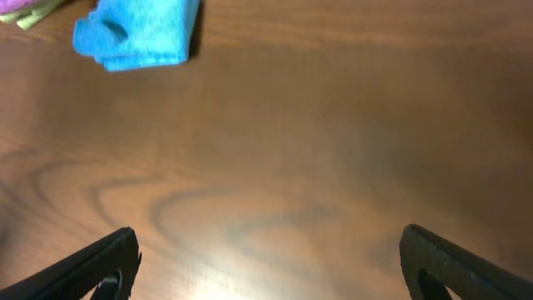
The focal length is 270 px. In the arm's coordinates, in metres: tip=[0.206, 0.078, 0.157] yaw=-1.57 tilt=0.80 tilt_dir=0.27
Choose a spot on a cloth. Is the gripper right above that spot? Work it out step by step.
Cloth: at (134, 33)
Where the gripper would land: (314, 244)
Gap right in the image: about -0.213 m
Gap up in the image: about 0.257 m
Image right, in the arm's axes = (cos(yaw), sin(yaw)) = (cos(-1.57), sin(-1.57)) = (0.001, -1.000)
Image up, in the arm's axes = (-sin(yaw), cos(yaw)) = (1.000, 0.001)
Move = gap right * image right + gap up * image up = -0.213 * (0.001, -1.000) + 0.257 * (1.000, 0.001) = (0.257, 0.213) m
Target = tip + move = (0.206, 0.078) + (0.257, 0.213) = (0.463, 0.291) m
Length of the move = sqrt(0.257^2 + 0.213^2) = 0.334 m
Lined up (within 0.02 m)? 0.334 >= 0.02, so no
